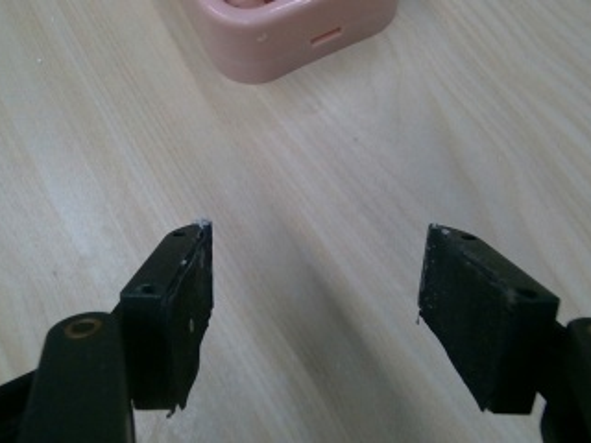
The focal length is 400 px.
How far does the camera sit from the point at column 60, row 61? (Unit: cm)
17.0 cm
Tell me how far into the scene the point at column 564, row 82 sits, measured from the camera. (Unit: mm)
169 mm
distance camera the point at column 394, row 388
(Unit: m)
0.142 m
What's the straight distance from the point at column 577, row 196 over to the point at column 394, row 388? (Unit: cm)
10.2 cm
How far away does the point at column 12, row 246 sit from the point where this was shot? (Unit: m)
0.152 m
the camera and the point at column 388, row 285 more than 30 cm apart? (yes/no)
no
